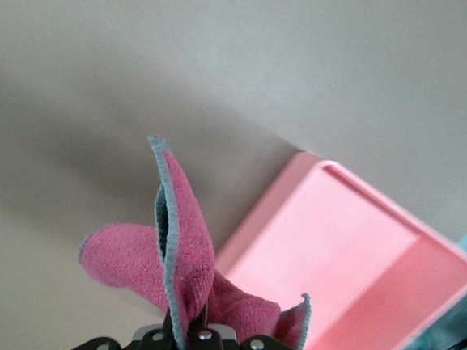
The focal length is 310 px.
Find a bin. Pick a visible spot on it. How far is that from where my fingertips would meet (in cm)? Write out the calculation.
Where the fingertips would meet: pixel (190, 309), depth ≈ 16.4 cm
Bin: pixel (371, 267), depth ≈ 46.8 cm
Ahead = object depth - fingertip depth = 46.8 - 16.4 = 30.4 cm
Right of the fingertips ≈ 25.2 cm
Down from the fingertips ≈ 5.0 cm
Straight-line distance = √(ahead² + right² + down²) = √(30.4² + 25.2² + 5.0²) = 39.8 cm
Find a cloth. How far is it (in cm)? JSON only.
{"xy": [185, 267], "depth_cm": 13.2}
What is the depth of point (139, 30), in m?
0.365
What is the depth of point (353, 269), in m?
0.469
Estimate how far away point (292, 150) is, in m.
0.411
